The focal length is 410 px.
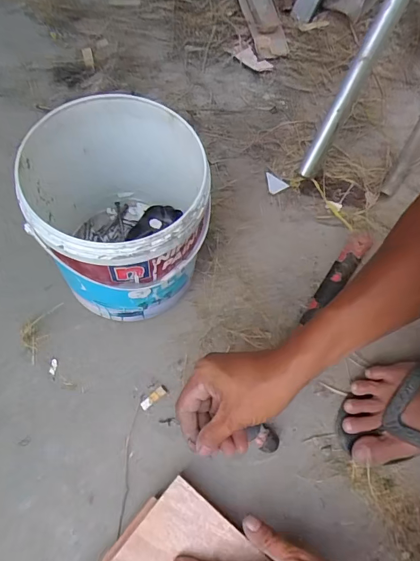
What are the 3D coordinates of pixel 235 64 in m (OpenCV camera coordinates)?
(0.041, -0.345, 0.671)

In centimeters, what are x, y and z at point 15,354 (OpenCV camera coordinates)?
(-22.9, 8.7, 48.0)

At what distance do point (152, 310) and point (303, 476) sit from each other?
256 mm

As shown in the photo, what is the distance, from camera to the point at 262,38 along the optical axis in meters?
0.677

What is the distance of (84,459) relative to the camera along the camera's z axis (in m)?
0.462

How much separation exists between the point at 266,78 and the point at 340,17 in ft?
0.629

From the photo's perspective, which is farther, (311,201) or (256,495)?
(311,201)

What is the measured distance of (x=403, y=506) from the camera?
1.502 ft

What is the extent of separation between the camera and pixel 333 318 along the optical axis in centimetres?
36.0

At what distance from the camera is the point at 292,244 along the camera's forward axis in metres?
0.572

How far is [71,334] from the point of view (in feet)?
1.631

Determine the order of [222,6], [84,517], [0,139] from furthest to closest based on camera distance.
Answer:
[222,6] → [0,139] → [84,517]

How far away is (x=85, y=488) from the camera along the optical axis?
454 mm

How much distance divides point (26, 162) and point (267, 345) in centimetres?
33.5

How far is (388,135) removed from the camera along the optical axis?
64.4cm

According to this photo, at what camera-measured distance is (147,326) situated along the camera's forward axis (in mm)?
517

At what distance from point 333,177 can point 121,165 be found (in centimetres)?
30.1

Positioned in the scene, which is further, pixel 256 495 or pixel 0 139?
pixel 0 139

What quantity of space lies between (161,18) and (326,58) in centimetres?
28.0

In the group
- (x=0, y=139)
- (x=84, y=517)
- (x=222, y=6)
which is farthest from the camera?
(x=222, y=6)

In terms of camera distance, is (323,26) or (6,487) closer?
(6,487)

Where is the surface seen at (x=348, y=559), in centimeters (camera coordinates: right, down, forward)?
(15.1, 30.4, 44.9)

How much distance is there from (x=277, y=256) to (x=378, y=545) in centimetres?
35.3
